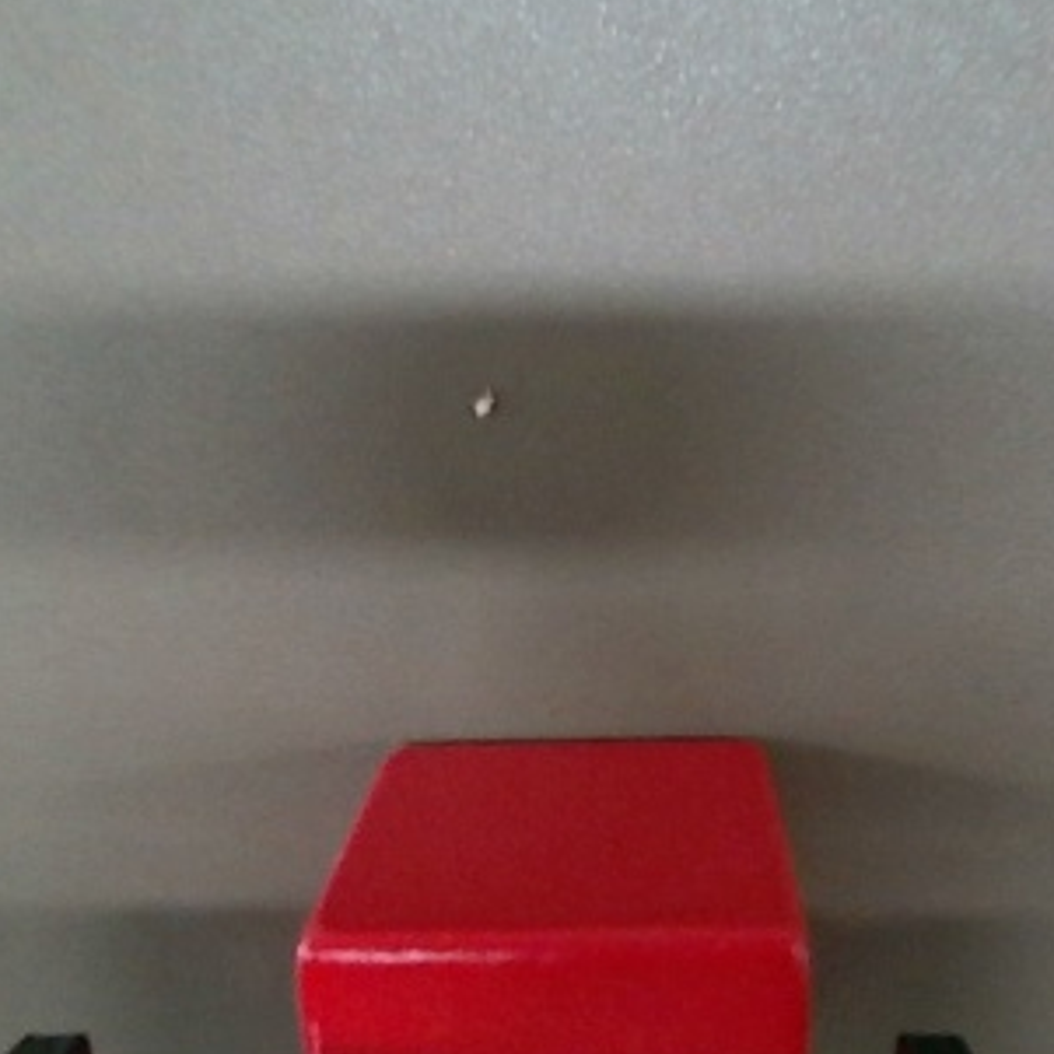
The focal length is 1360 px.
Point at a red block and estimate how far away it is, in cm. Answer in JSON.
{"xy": [551, 957], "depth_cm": 13.0}
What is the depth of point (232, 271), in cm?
15.8
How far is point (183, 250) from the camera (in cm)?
15.7
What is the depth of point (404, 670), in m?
0.171
